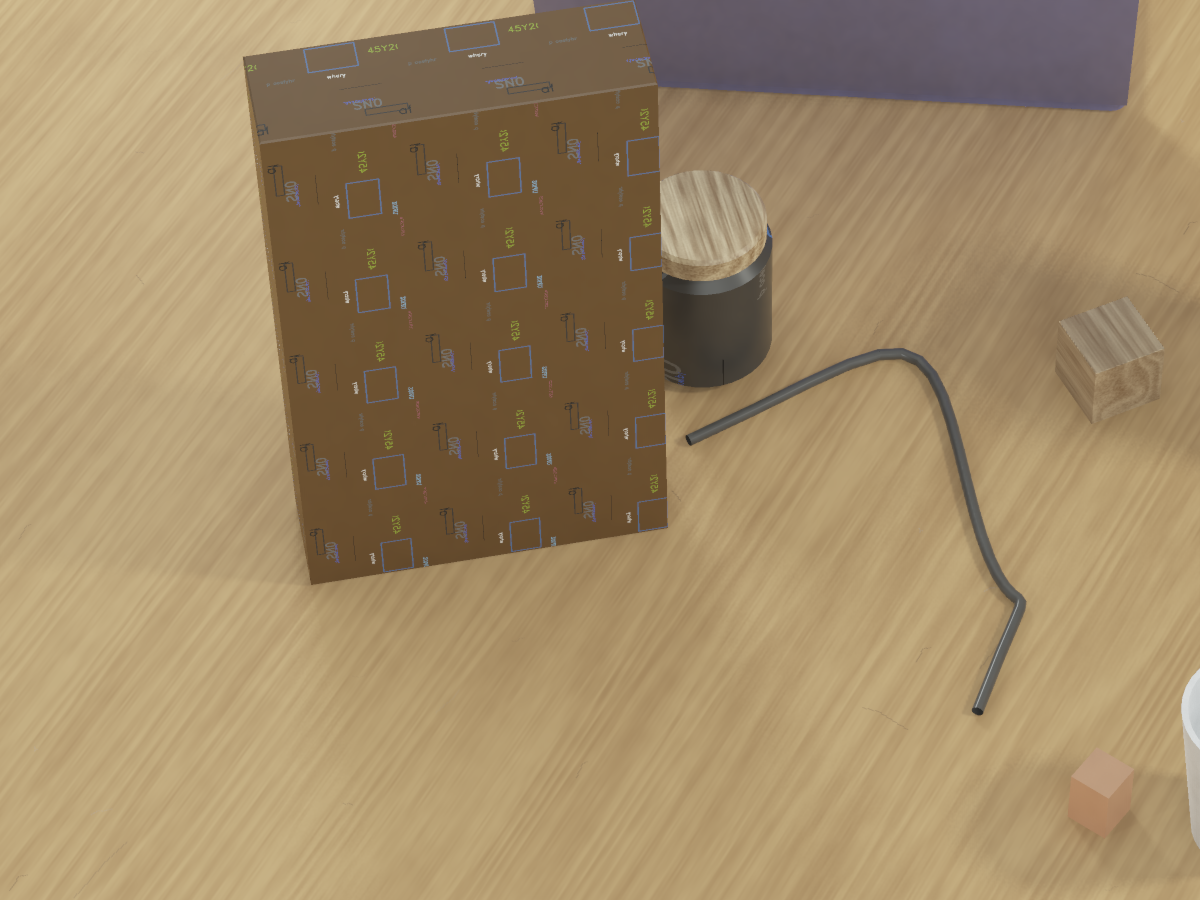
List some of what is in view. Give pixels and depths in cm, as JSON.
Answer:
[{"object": "block", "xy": [1100, 792], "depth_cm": 215.1}, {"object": "cube", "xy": [1109, 360], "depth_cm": 231.2}]

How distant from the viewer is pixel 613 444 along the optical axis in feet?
7.358

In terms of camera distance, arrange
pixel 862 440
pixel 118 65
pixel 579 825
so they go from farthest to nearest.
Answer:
pixel 118 65
pixel 862 440
pixel 579 825

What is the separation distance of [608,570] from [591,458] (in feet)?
0.217

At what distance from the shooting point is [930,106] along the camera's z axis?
8.141ft

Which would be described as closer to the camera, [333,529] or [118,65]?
[333,529]

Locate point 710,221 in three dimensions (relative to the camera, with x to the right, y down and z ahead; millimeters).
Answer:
(55, -113, 2301)

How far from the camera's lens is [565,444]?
2236mm

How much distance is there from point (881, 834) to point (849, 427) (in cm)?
25.0

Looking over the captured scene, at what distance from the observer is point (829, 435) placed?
91.96 inches

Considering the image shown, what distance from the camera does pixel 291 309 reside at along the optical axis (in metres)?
2.128

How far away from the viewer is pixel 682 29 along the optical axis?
7.961 ft

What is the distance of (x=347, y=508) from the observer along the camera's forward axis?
7.357 feet

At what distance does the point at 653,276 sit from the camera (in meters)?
2.157

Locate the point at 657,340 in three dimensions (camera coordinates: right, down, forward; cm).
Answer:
(2.7, -5.1, 219.1)

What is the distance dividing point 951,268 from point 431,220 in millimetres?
400

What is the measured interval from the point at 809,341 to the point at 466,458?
23.2 cm

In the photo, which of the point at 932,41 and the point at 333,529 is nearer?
the point at 333,529
